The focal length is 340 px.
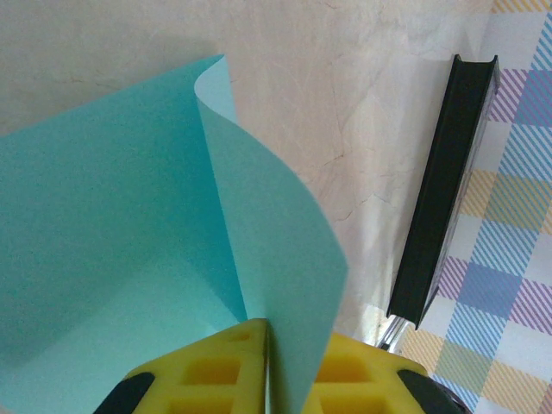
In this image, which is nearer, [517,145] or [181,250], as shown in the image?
[181,250]

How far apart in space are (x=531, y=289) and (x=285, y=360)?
0.707m

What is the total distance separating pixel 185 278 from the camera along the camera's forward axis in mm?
115

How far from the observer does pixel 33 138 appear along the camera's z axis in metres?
0.071

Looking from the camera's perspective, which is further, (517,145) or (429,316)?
(429,316)

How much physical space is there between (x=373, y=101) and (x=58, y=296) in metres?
0.209

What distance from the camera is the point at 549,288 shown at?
58.1 centimetres

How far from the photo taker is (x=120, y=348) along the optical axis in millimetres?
103

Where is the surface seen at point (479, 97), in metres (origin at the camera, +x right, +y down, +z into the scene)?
(0.246, -0.130, 0.397)

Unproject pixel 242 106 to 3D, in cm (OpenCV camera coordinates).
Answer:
(-1.0, -3.7, 12.3)

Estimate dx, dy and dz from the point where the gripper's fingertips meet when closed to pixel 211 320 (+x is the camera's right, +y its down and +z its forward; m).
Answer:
(-0.024, 0.008, 0.039)

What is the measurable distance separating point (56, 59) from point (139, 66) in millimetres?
20

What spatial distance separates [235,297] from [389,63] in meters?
0.191

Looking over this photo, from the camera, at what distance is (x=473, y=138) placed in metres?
0.402

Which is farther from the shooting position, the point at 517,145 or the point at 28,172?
the point at 517,145

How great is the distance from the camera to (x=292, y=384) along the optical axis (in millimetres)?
64

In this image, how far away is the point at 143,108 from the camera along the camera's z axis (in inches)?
3.48

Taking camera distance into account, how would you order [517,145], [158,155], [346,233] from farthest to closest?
[517,145]
[346,233]
[158,155]

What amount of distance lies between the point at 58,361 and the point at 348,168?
0.182 metres

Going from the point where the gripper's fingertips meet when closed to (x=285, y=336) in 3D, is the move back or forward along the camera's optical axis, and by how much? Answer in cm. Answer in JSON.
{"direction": "back", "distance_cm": 1.9}

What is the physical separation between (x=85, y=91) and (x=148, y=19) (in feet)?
0.083

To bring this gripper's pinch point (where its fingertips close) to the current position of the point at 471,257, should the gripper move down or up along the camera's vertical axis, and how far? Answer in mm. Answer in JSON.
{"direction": "down", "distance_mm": 59}

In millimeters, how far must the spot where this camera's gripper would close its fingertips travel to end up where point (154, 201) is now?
51

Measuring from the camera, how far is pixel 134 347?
0.107 m

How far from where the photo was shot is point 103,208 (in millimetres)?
87

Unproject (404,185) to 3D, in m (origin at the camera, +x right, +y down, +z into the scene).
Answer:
(0.144, -0.025, 0.364)

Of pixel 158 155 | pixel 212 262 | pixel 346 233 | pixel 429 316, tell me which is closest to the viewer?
pixel 158 155
